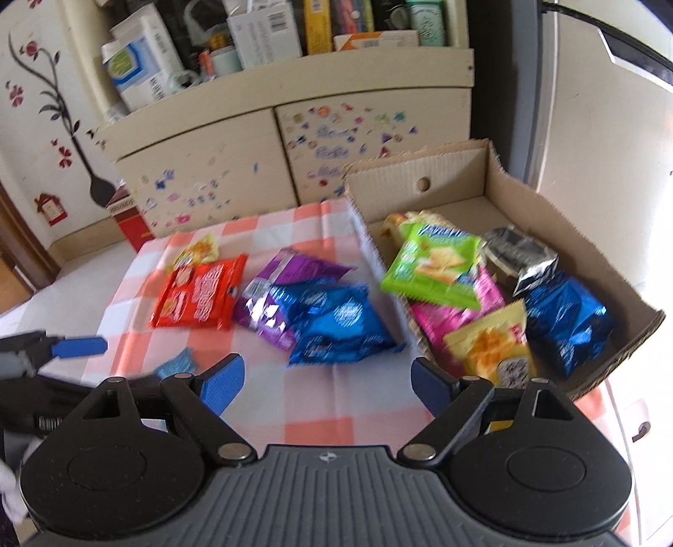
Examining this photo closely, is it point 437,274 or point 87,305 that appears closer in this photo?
point 437,274

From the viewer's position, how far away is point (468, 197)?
0.363 metres

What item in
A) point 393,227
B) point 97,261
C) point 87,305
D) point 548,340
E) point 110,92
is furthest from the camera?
point 97,261

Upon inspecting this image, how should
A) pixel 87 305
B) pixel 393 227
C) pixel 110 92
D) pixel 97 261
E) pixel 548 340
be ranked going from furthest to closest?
pixel 97 261
pixel 87 305
pixel 110 92
pixel 393 227
pixel 548 340

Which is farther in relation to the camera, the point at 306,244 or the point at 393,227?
the point at 306,244

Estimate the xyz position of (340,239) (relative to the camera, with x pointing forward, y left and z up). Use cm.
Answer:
(37.4, -1.6, 5.8)

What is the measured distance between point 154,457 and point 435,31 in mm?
483

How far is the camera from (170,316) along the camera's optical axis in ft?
1.010

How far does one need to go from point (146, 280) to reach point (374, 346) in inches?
13.14

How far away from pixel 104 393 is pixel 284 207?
421mm

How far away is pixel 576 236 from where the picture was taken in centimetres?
22.5

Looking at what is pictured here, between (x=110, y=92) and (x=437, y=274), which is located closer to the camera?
(x=437, y=274)

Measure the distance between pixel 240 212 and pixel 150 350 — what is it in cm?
25.4

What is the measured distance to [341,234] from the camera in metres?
0.382

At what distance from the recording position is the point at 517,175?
40.5 cm

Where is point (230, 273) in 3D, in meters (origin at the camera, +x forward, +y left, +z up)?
(0.326, 0.104, 0.015)

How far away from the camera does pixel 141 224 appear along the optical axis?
664 millimetres

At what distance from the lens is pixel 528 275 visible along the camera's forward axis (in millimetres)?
226

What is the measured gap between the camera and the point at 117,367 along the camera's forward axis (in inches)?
11.58

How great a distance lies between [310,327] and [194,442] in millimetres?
166

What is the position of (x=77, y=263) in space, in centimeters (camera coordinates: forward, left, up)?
(105.6, 109.9, 10.9)

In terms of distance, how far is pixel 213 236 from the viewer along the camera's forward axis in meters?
0.414

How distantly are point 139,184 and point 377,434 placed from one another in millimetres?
471
